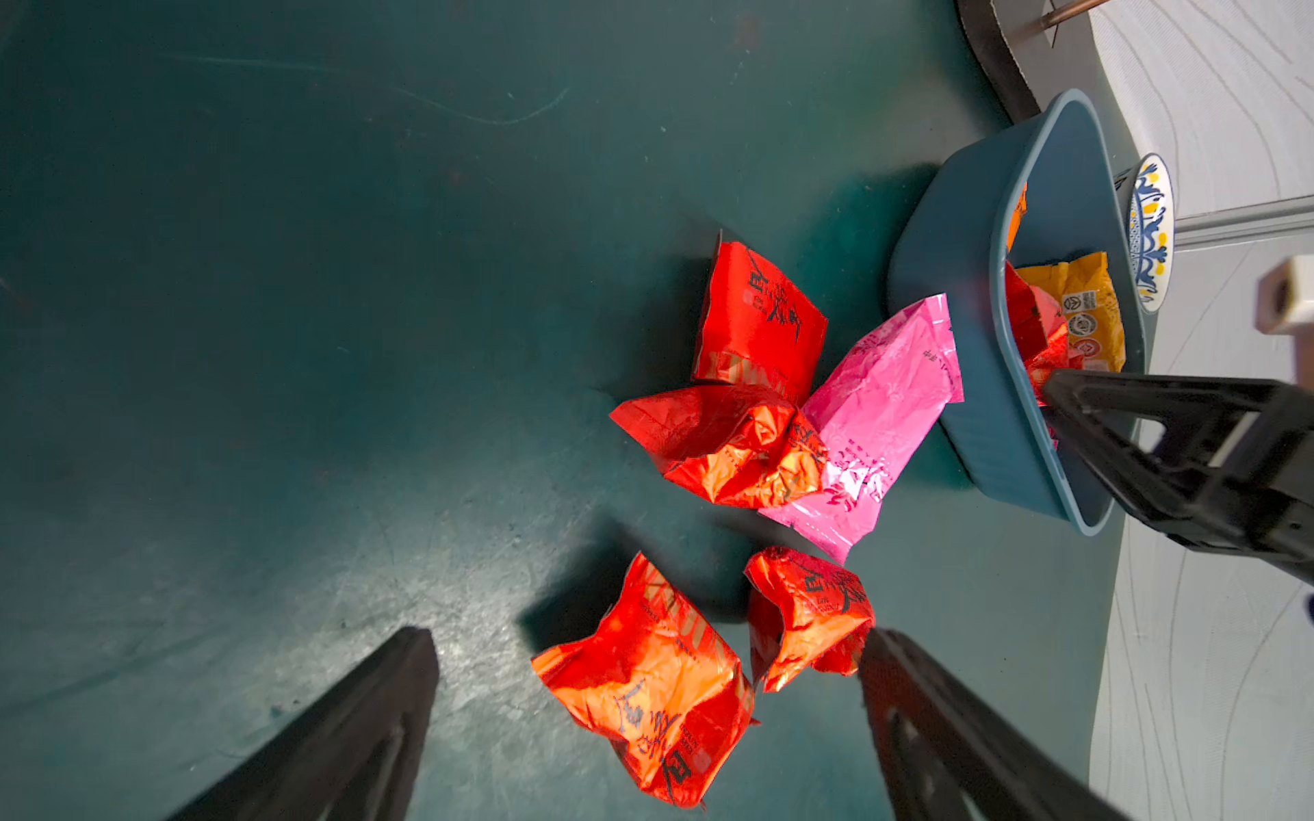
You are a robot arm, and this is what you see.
> Which way, right or left, is the correct direction to pan the camera to centre the pink bag at pixel [873, 412]?
right
> Swinging the camera to the left, is the pink bag at pixel [873, 412] lost from view earlier or later than the middle of the current shot?
earlier
